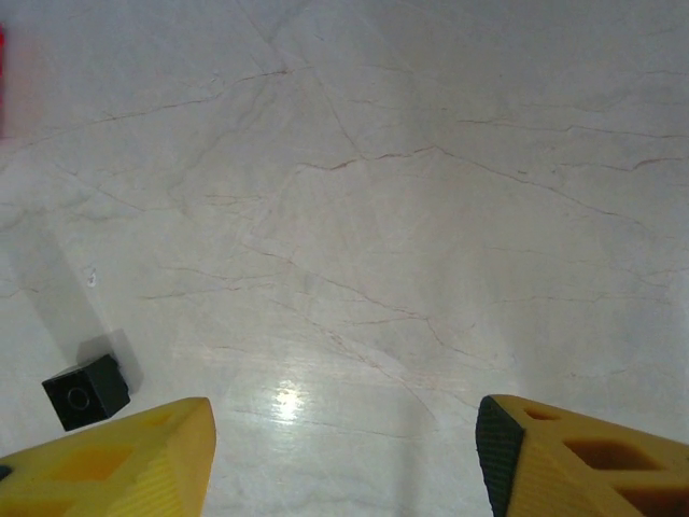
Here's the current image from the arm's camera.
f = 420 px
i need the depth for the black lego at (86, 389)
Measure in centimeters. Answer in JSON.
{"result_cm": 23.0}
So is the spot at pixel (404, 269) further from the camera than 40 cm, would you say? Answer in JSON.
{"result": false}
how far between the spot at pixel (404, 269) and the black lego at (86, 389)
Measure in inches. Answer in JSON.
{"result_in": 7.3}
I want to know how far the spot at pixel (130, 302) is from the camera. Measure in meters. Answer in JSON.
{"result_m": 0.242}
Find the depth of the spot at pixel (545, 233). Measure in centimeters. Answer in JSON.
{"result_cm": 20.3}
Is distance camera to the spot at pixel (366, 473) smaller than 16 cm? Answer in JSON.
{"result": false}
